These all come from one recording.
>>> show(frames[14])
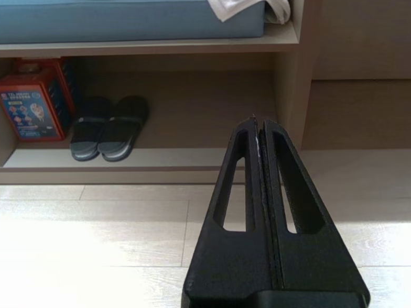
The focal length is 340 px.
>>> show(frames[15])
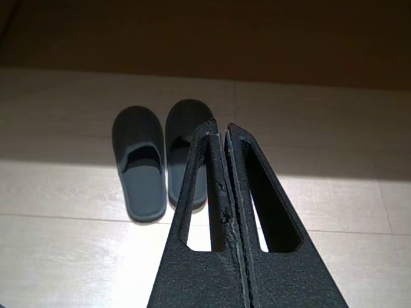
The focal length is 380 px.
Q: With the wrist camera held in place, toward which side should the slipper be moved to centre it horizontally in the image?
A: right
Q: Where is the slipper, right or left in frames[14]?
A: left
